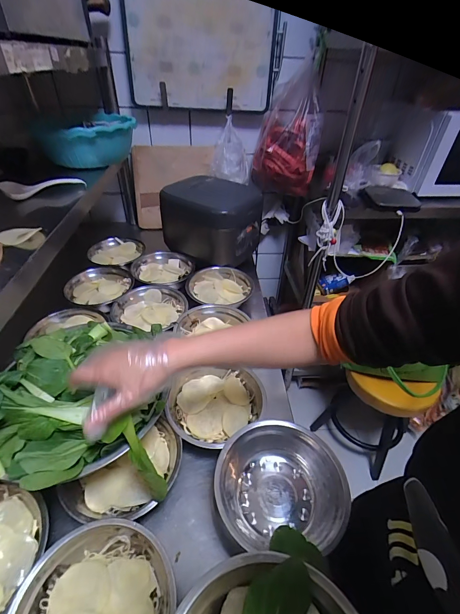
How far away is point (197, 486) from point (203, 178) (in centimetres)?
90.7

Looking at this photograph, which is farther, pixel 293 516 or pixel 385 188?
pixel 385 188

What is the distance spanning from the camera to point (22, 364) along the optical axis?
0.52 meters

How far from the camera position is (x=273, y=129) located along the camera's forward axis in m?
1.04

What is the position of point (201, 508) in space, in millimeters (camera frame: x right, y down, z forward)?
(-47, 332, 497)

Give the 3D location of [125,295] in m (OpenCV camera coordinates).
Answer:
(-0.283, -0.029, 0.825)

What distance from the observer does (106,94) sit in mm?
1014

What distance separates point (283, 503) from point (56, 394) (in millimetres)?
391

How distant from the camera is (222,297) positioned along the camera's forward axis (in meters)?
0.86

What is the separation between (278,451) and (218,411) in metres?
0.13

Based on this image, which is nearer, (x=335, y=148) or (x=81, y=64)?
(x=81, y=64)

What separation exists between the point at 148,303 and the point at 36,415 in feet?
1.52

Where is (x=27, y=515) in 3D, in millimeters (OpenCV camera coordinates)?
(-306, 316, 454)

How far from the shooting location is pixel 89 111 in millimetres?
1046

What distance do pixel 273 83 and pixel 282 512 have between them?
47.67 inches

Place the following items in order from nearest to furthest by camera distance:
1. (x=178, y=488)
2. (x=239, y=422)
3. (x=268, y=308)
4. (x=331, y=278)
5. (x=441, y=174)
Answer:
(x=178, y=488)
(x=239, y=422)
(x=441, y=174)
(x=331, y=278)
(x=268, y=308)

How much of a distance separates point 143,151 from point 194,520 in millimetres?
1122

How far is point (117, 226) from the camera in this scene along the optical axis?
134.7 centimetres

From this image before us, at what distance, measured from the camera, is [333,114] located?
3.389ft

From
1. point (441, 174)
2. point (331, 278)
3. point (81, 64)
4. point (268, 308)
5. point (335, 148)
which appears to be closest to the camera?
point (81, 64)

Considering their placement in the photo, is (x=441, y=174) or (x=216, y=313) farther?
(x=441, y=174)

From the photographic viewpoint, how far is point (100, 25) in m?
0.92

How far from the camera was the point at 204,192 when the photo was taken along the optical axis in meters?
1.01
